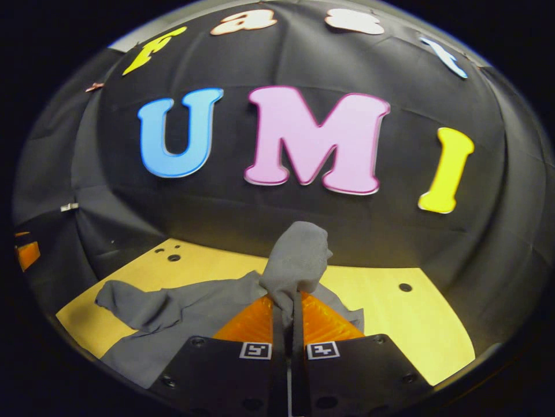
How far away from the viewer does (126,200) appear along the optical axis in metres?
0.616

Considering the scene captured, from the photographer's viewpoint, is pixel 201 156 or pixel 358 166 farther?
pixel 201 156

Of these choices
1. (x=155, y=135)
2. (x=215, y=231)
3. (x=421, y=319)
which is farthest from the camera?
(x=215, y=231)

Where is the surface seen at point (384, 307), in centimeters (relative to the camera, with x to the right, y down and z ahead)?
(29.9, 31.4, 39.2)

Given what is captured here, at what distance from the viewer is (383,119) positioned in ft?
1.212

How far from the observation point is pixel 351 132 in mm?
401

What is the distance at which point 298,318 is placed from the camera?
96 millimetres

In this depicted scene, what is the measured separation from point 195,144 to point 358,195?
1.580 ft

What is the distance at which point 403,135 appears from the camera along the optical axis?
37.4cm

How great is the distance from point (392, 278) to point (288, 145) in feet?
1.966

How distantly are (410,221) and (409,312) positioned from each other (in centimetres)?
32.0

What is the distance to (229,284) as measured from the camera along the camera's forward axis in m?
0.490

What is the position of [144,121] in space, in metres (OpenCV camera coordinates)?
(-0.430, -0.322, 0.423)

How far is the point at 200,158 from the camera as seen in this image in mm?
481

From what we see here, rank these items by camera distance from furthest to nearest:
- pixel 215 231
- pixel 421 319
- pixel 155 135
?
pixel 215 231
pixel 155 135
pixel 421 319

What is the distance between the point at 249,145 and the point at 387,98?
15.77 inches

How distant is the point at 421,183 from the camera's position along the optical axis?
0.415 m

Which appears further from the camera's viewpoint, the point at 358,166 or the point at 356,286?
the point at 356,286

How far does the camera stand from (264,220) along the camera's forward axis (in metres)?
0.571

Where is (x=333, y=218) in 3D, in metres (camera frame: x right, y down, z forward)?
(0.162, 0.031, 0.524)

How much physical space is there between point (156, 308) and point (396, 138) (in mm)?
769

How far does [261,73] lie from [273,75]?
36 millimetres

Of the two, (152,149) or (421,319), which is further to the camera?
(152,149)
